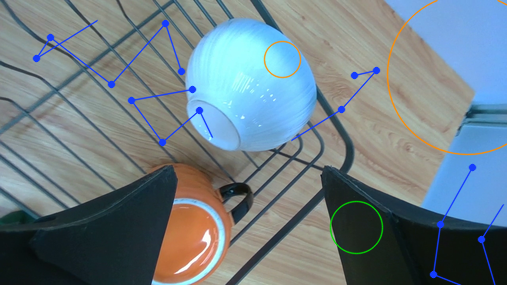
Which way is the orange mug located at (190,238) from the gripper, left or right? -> Left, I think.
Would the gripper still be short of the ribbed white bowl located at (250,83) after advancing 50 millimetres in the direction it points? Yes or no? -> Yes.
